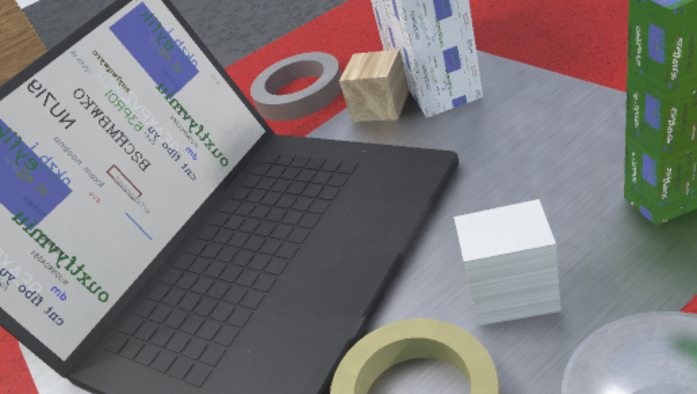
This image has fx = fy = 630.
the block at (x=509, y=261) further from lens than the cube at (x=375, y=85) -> no
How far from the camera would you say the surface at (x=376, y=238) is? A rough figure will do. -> 53 cm
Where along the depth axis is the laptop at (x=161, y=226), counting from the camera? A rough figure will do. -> 58 cm
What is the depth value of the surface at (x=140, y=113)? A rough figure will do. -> 59 cm
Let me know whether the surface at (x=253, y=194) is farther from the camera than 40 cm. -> yes
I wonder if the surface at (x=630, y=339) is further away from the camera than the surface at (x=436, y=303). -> no
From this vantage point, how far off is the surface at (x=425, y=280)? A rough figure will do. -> 49 cm
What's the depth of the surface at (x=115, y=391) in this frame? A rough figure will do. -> 48 cm
